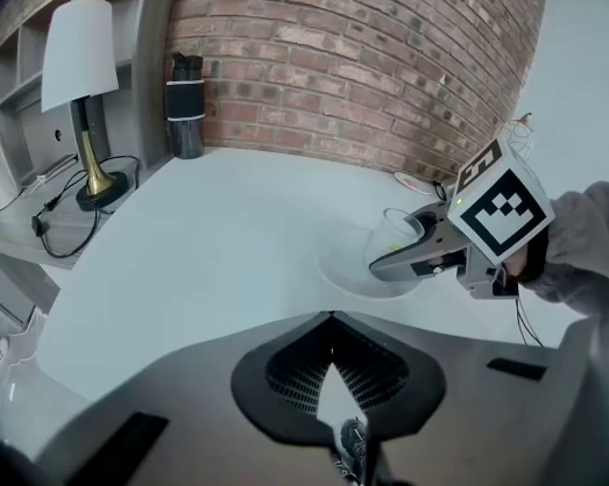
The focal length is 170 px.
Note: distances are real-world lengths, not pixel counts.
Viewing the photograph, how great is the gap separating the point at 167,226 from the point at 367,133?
1.896 ft

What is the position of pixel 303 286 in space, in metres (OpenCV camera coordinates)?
(-0.002, 0.050, 0.201)

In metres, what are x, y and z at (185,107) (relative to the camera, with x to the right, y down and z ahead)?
(-0.279, -0.294, 0.298)

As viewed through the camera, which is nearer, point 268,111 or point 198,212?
point 198,212

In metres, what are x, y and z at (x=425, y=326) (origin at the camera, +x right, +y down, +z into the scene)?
(0.148, 0.108, 0.179)

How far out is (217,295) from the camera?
0.175m

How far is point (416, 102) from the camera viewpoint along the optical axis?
1.308 ft

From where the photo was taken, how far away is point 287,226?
27.1 centimetres

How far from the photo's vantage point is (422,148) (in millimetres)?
515

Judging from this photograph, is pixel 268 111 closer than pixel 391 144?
Yes

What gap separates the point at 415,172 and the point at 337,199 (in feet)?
1.585

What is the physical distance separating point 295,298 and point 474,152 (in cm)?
96.2

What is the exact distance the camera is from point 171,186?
29.6 centimetres

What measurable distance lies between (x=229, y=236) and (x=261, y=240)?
4.3 centimetres

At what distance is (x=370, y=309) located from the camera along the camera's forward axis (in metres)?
0.190

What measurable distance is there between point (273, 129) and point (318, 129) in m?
0.136

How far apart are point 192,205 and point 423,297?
0.383m

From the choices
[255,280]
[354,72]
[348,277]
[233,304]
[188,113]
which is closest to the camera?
[233,304]

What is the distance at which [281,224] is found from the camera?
0.271 m

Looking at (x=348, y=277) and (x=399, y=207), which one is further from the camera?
(x=399, y=207)

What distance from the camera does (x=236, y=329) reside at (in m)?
0.155

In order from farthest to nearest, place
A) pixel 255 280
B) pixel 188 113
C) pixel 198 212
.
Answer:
1. pixel 188 113
2. pixel 198 212
3. pixel 255 280

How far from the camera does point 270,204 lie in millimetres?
306
